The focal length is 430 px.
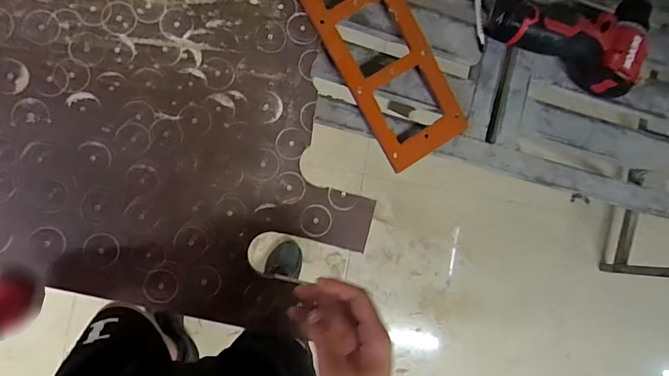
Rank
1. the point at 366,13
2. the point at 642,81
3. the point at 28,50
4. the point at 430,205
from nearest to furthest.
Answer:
1. the point at 28,50
2. the point at 366,13
3. the point at 642,81
4. the point at 430,205

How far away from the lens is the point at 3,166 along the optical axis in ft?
1.412

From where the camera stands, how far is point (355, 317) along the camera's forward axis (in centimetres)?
37.9

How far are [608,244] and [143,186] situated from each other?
163.6 cm

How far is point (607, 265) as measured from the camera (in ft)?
5.110

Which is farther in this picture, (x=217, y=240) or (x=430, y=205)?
(x=430, y=205)

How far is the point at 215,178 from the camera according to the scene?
46.4 cm

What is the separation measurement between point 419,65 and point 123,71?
0.333 m

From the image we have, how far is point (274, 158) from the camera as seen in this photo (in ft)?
1.557

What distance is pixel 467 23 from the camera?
534mm

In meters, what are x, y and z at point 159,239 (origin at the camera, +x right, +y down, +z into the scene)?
(-0.187, 0.055, 0.454)

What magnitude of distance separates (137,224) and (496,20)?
1.545ft

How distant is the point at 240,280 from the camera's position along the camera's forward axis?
469 millimetres

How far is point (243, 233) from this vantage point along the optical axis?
1.539ft

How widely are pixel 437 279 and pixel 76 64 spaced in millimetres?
1272

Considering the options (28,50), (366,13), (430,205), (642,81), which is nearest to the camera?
(28,50)

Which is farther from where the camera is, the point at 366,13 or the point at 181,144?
the point at 366,13

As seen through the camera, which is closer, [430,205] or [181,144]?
[181,144]

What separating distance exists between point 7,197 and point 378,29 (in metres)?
0.442

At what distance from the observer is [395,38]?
0.514 metres

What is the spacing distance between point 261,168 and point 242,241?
0.272 feet

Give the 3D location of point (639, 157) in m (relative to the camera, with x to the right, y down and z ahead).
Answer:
(0.398, -0.040, 0.561)

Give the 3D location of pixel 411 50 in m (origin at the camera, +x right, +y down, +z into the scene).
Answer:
(0.092, -0.163, 0.510)
